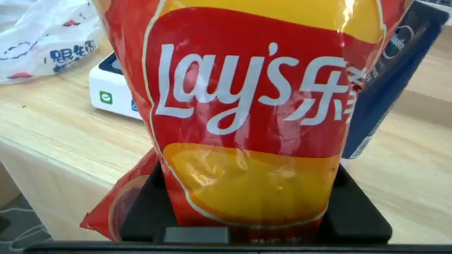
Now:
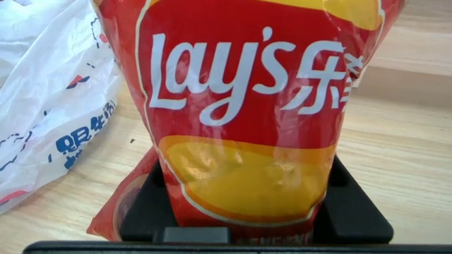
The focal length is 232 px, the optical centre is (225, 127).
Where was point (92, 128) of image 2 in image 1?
[74, 51]
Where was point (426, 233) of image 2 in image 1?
hidden
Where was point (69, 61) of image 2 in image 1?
[68, 9]
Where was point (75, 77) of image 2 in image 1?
[70, 20]
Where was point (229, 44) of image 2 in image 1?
moved
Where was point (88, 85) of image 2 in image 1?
[78, 27]
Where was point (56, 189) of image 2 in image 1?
[45, 80]
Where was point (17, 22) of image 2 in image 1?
out of view
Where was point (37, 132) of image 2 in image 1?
[39, 42]
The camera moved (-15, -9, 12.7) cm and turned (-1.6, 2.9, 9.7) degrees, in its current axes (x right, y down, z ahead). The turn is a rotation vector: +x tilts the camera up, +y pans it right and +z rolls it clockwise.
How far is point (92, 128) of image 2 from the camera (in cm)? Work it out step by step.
In image 1: (74, 51)
Lens distortion: small
With the camera's turn undone = (74, 51) rotated by (1.6, -2.9, -9.7) degrees = (44, 70)
Disparity in y = 70 - 128 = -58 px
Pixels from centre = 70 - 127 = -57 px
Depth = (focal length × move down - pixels from centre × move ahead) / disparity = (232 × (-9) - (-57) × 12.7) / (-58) = (-2088 - (-723.9)) / (-58) = -1364.1 / (-58) = 23.5 cm
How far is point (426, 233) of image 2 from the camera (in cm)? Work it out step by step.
In image 1: hidden, so can't triangulate
Depth by eye ≈ 20.0 cm
